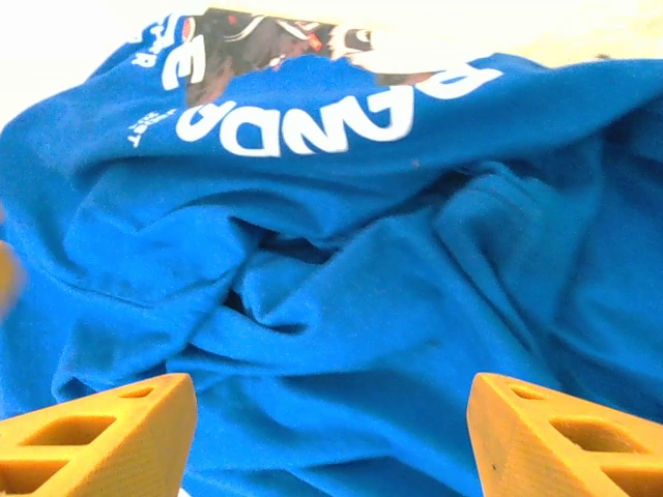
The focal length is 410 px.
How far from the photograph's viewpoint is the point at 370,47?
0.187m

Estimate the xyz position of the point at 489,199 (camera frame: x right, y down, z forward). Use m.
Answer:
(0.056, -0.016, 0.141)

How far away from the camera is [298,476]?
0.184m

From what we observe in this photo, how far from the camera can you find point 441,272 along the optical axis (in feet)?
0.517

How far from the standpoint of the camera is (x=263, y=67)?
20.9cm

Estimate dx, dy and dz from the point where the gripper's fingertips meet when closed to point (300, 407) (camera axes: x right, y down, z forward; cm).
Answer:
(-1.3, 3.8, 8.8)

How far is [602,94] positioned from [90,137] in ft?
0.805

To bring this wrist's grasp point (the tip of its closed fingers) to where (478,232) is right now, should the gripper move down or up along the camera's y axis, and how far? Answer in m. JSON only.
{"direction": "up", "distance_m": 0.039}

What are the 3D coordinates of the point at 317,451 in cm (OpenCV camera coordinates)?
(-0.5, 8.9, 17.6)

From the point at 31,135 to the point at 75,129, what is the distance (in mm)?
38

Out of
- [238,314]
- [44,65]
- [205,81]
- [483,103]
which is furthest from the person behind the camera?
[44,65]

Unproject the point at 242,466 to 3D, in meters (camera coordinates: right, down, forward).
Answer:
(-0.040, 0.102, 0.188)

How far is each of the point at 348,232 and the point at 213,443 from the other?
0.120 m

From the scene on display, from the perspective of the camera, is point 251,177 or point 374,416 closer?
point 374,416

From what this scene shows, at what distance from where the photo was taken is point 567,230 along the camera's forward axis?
14.3 cm

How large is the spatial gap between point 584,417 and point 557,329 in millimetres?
96

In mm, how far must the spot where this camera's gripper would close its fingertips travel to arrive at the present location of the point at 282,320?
76

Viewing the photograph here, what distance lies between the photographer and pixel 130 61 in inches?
10.05

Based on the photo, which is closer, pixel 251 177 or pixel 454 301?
pixel 454 301

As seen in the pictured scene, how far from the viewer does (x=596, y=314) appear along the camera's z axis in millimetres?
158

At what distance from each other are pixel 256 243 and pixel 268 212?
0.055ft

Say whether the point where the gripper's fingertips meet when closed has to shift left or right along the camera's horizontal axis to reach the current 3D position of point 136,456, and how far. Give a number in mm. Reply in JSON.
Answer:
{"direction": "left", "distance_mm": 34}

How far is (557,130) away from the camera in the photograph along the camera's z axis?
140 millimetres

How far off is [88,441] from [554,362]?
15.9cm

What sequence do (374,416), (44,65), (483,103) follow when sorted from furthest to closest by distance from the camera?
1. (44,65)
2. (374,416)
3. (483,103)

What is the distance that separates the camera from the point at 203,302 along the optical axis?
195 mm

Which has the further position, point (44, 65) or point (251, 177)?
point (44, 65)
